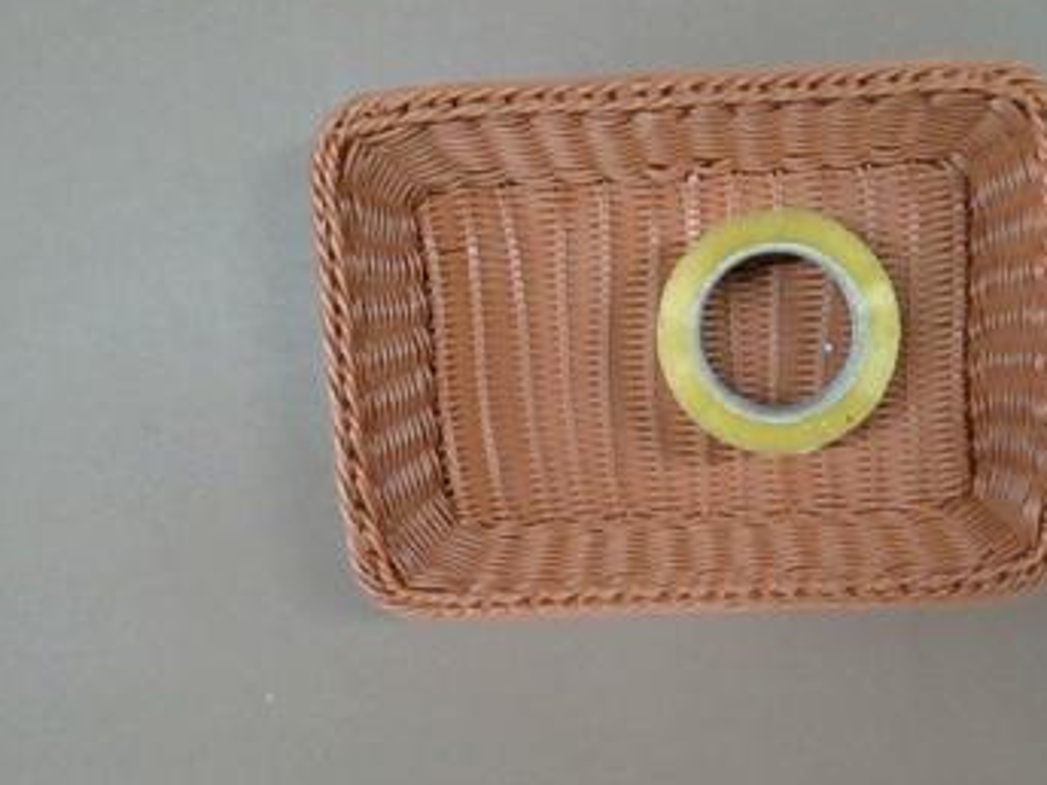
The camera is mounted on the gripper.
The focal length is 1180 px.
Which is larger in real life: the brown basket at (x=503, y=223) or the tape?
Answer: brown basket
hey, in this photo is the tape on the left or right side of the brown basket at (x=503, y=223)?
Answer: right
